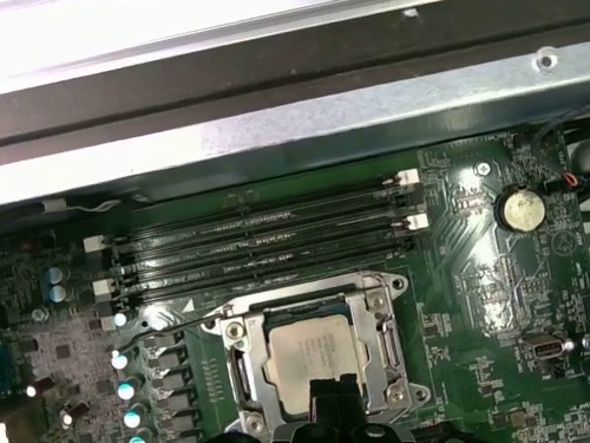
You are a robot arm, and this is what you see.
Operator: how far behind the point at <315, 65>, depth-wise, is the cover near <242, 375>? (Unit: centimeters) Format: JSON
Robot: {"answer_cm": 15}
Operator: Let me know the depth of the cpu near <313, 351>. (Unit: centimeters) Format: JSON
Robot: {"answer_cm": 22}
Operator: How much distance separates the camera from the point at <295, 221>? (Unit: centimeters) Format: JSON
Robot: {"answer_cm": 23}
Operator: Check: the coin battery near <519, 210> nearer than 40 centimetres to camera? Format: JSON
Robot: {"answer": true}
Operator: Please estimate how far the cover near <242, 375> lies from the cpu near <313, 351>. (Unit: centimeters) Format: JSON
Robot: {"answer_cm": 4}
